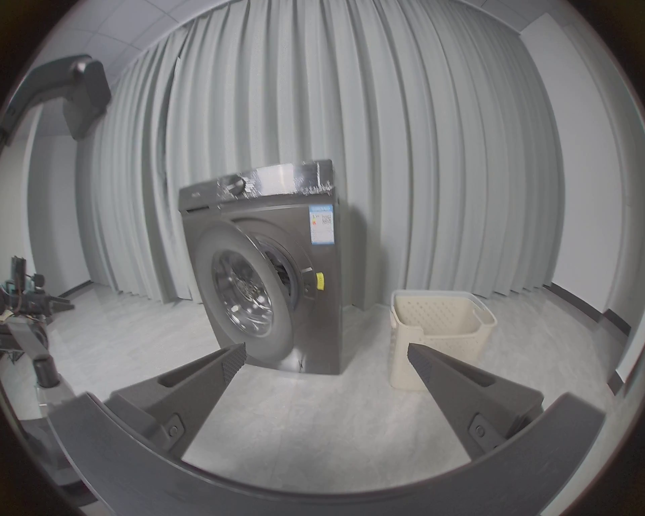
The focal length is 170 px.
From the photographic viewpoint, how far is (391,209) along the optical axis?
1020 millimetres

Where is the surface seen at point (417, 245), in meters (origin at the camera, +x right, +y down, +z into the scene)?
(0.616, -0.081, 1.059)

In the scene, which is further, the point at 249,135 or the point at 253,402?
the point at 249,135

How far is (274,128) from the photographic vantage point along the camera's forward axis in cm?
93.8

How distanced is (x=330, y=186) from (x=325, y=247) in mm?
175

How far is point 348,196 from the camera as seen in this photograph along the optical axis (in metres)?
1.027

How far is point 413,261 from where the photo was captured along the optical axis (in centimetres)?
109.6

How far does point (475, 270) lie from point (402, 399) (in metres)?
1.054

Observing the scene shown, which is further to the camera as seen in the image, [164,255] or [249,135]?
[164,255]

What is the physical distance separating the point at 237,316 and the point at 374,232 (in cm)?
87.6

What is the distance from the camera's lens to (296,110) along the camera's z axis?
858 mm

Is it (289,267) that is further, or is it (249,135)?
(249,135)

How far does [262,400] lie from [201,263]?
1.983 feet

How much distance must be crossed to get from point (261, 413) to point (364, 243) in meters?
1.009

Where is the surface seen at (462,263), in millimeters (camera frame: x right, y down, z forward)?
(1002, 41, 1049)

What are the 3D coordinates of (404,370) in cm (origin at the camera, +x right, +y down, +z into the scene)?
(31.0, 42.6, 55.2)

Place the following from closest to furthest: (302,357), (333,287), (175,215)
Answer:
(333,287), (302,357), (175,215)

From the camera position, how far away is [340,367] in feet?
2.229

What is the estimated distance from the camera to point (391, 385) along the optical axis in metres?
0.606

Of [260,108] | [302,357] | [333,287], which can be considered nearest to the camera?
[333,287]

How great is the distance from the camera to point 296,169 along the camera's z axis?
466 mm

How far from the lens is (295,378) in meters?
0.694

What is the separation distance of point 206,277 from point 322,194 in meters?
0.506
